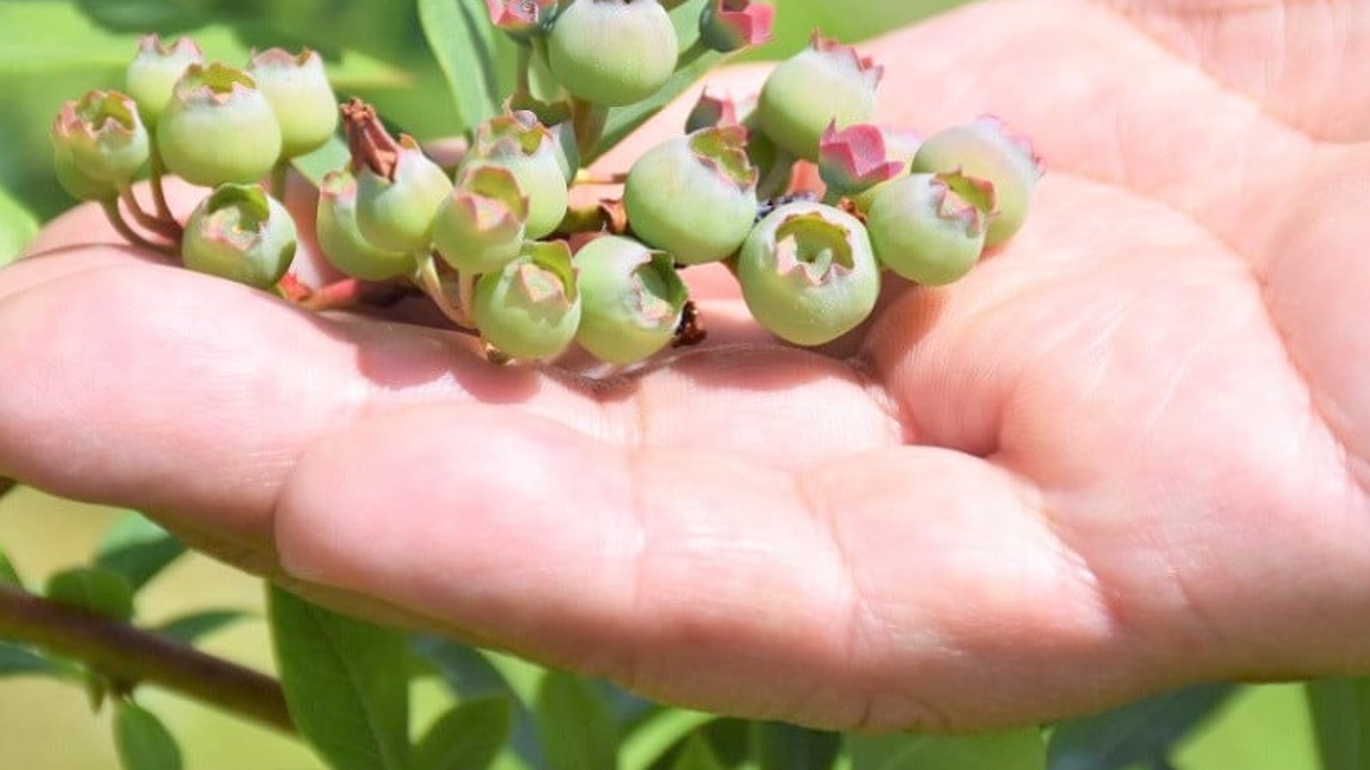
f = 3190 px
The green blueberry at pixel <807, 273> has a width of 1.1 centimetres.
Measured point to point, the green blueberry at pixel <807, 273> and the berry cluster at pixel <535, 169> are 2.4 centimetres apart.
